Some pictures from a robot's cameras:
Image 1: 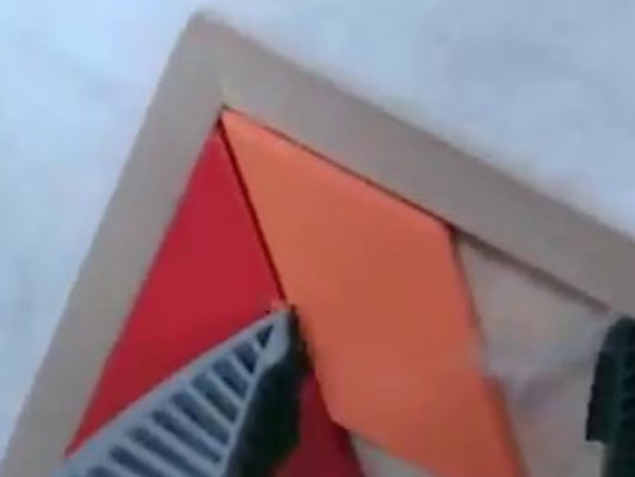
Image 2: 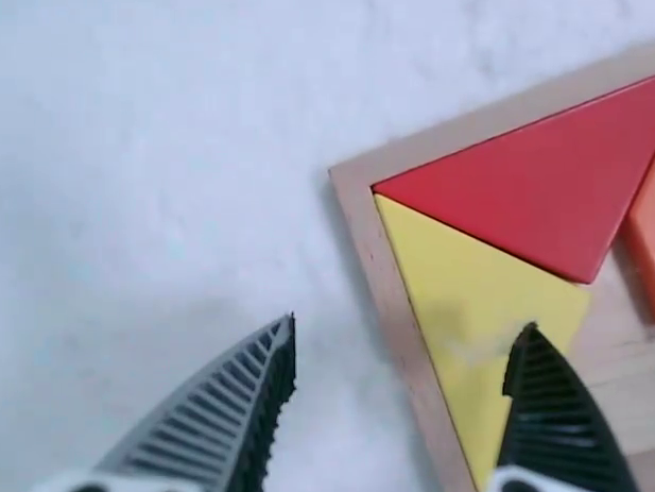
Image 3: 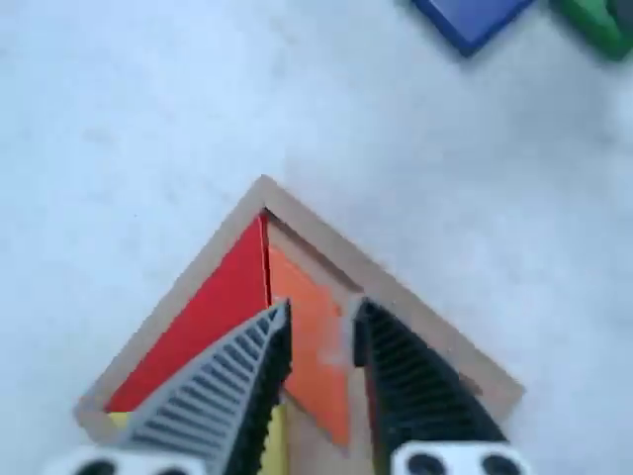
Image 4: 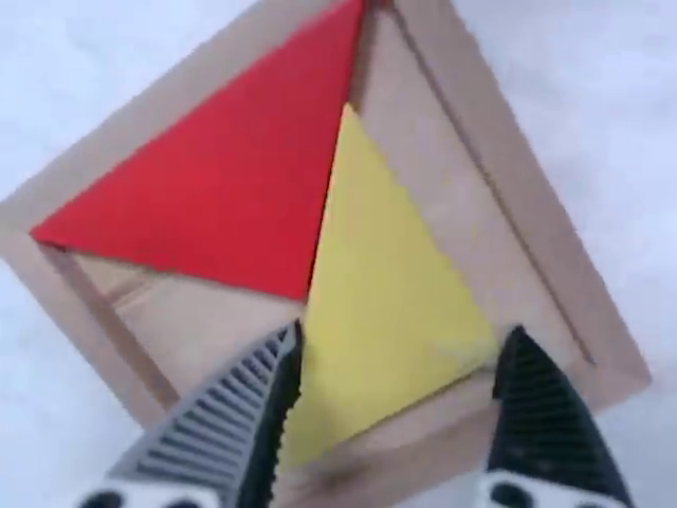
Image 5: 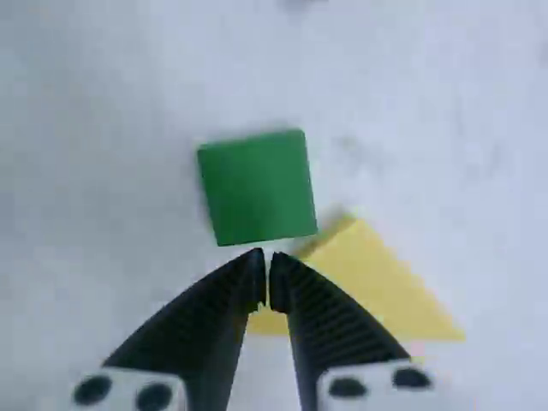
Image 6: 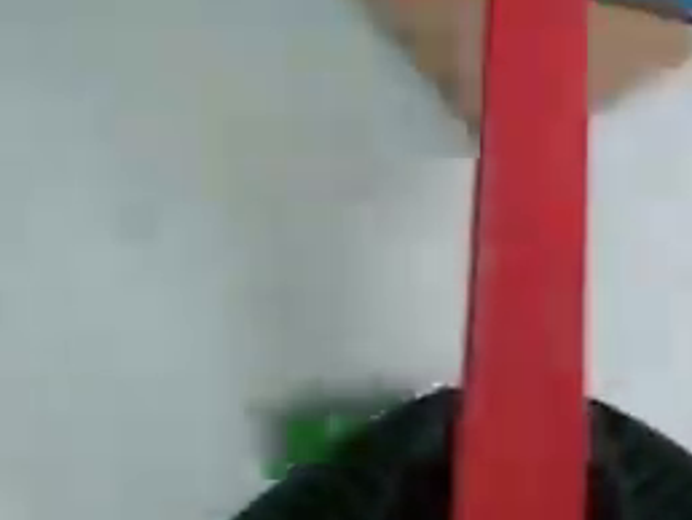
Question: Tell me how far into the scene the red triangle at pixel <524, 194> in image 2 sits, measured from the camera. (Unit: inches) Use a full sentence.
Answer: The depth of the red triangle at pixel <524, 194> in image 2 is 5.4 inches.

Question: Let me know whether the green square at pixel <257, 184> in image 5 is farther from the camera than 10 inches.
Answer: no

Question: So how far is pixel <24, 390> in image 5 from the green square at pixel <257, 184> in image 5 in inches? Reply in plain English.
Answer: Straight-line distance, pixel <24, 390> in image 5 to the green square at pixel <257, 184> in image 5: 5.6 inches.

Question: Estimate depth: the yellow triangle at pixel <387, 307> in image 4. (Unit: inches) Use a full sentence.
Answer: The yellow triangle at pixel <387, 307> in image 4 sits 4.6 inches from the camera.

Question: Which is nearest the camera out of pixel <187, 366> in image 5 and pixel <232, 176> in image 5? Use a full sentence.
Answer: Comparing pixel <187, 366> in image 5 and pixel <232, 176> in image 5, the smaller distance from the camera belongs to pixel <187, 366> in image 5.

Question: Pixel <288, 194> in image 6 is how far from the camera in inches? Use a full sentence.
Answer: The camera is separated from pixel <288, 194> in image 6 by 6.8 inches.

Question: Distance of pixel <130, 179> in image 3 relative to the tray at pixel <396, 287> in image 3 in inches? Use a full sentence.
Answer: The 3D distance between the tray at pixel <396, 287> in image 3 and pixel <130, 179> in image 3 comes to 4.6 inches.

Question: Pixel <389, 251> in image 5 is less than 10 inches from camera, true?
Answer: yes

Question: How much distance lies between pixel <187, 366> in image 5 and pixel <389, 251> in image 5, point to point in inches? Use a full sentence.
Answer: Measured in 3D, the distance from pixel <187, 366> in image 5 to pixel <389, 251> in image 5 is 3.5 inches.

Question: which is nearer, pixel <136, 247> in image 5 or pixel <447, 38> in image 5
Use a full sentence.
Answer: Checking pixel <136, 247> in image 5 against pixel <447, 38> in image 5, the one with less depth is pixel <447, 38> in image 5.

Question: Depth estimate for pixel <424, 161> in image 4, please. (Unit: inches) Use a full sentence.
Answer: The distance from the camera to pixel <424, 161> in image 4 is 4.3 inches.

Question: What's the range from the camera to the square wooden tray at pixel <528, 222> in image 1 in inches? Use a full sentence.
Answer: The distance from the camera to the square wooden tray at pixel <528, 222> in image 1 is 4.5 inches.

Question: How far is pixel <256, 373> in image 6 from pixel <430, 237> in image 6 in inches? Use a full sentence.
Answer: The direct distance between pixel <256, 373> in image 6 and pixel <430, 237> in image 6 works out to 1.4 inches.

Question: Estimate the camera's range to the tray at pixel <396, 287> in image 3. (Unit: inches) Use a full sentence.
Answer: The camera is separated from the tray at pixel <396, 287> in image 3 by 6.4 inches.

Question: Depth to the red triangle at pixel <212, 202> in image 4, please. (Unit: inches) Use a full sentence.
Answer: Along the camera's viewing axis, the red triangle at pixel <212, 202> in image 4 is 4.4 inches out.

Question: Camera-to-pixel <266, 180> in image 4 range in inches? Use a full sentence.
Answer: The camera is separated from pixel <266, 180> in image 4 by 4.3 inches.

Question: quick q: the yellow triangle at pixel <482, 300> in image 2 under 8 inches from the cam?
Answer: yes

